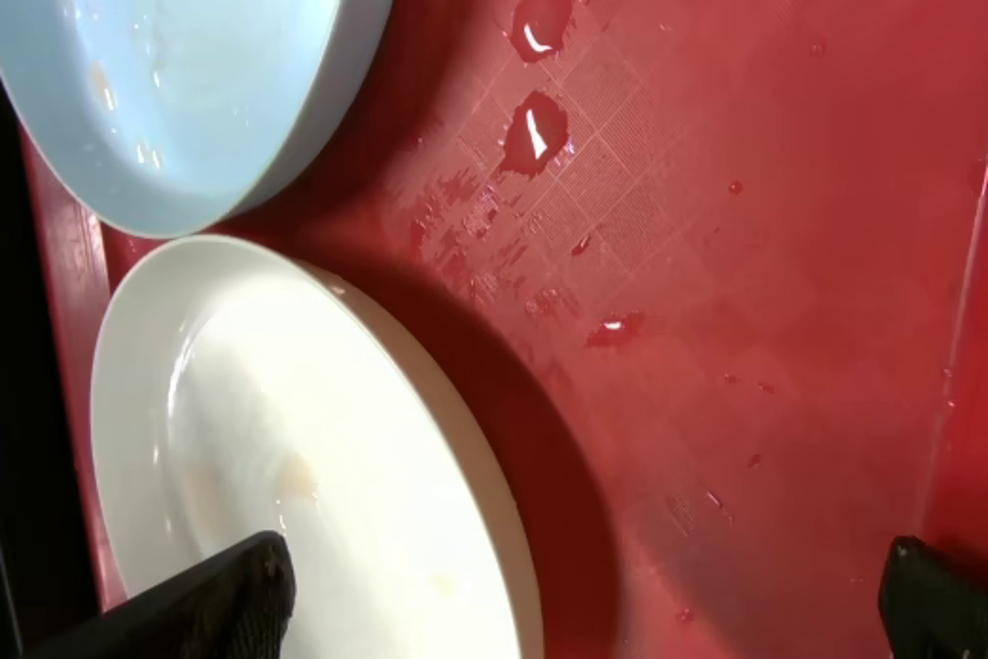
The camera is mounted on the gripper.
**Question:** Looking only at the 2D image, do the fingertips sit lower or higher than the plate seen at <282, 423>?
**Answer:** lower

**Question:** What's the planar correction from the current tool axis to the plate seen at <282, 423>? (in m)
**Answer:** left: 0.090 m, down: 0.026 m

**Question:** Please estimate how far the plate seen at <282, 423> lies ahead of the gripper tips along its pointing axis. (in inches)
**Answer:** 3.2 in

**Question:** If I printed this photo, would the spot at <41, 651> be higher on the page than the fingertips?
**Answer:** no

